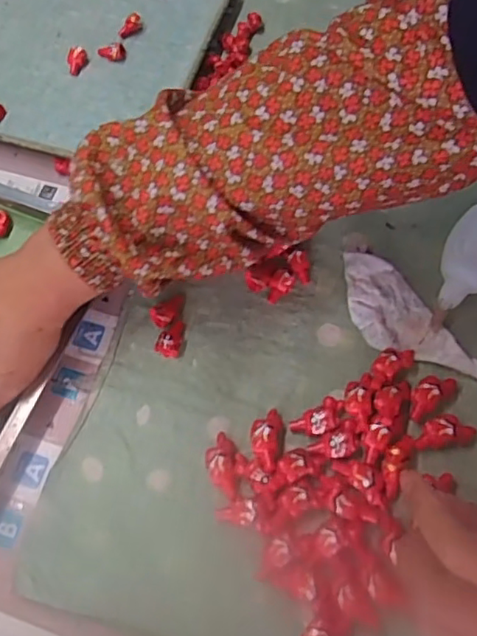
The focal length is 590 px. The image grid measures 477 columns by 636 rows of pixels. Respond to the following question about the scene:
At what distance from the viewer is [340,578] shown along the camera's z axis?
0.361 m

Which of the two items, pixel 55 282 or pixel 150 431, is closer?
pixel 55 282

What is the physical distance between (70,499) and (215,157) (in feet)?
0.772

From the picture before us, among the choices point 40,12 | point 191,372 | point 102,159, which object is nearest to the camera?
point 102,159

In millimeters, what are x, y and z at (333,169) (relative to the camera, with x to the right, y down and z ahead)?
(50, -79, 303)

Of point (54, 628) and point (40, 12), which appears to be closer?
point (54, 628)

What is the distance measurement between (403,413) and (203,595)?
0.162 m

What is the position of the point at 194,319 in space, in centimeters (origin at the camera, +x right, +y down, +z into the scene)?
(-3.2, -0.1, 43.3)

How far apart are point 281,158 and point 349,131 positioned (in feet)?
0.125

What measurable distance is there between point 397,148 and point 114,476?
26.7 centimetres

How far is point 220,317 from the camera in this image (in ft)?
1.424

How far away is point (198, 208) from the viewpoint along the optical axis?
0.326m

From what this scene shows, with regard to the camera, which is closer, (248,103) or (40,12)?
(248,103)

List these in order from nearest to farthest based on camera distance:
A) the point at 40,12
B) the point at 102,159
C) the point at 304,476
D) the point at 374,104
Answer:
the point at 374,104 < the point at 102,159 < the point at 304,476 < the point at 40,12

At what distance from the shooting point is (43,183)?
48.1 centimetres

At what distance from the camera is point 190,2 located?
54.0 centimetres

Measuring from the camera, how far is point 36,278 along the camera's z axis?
359 mm

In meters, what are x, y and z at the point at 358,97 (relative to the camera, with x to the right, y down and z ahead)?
(0.063, -0.116, 0.298)

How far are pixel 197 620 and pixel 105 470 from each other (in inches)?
4.02

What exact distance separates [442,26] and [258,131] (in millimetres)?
104

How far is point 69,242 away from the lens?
0.354 meters

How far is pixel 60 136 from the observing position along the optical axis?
489 mm

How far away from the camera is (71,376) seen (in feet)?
1.385
